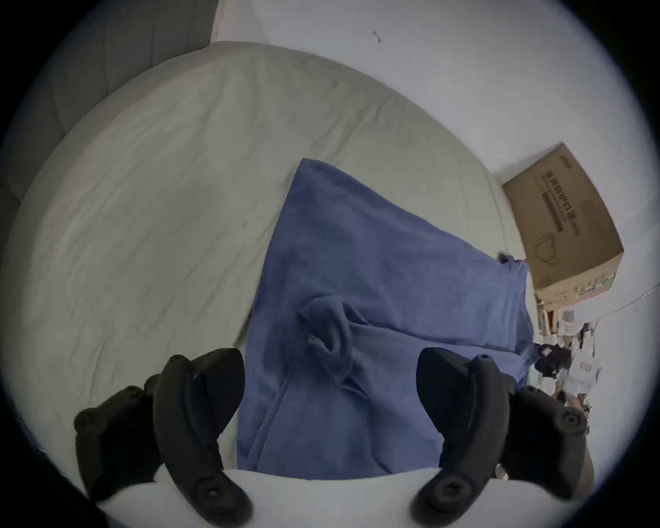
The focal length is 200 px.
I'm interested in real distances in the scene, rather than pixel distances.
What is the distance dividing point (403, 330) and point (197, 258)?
0.628 ft

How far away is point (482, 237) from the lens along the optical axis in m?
0.331

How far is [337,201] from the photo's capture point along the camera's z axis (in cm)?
19.5

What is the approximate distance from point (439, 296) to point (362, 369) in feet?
0.434

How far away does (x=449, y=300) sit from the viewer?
216 mm

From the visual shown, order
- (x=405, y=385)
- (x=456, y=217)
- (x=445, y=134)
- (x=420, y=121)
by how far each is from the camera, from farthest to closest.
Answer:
(x=445, y=134) > (x=420, y=121) > (x=456, y=217) > (x=405, y=385)

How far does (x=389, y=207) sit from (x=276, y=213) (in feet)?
0.451

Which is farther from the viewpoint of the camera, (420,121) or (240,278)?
(420,121)

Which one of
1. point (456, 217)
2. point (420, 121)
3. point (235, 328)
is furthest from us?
point (420, 121)

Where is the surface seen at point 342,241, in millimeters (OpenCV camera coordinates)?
(11, -22, 183)

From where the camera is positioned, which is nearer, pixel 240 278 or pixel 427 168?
pixel 240 278

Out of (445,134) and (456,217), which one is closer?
(456,217)

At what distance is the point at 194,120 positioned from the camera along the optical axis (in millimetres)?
162

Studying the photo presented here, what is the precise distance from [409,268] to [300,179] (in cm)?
15.1

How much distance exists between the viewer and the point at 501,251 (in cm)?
37.0

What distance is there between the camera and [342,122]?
0.855 feet

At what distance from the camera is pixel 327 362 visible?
13.9 centimetres

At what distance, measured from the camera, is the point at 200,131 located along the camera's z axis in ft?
0.528

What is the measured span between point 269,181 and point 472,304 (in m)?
0.307

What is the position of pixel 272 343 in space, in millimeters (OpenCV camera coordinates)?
(-42, 57, 130)

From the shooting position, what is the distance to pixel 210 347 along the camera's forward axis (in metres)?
0.113

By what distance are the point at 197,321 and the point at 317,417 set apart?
4.60 inches

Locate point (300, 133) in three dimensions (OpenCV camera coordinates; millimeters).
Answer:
(-39, -170, 214)
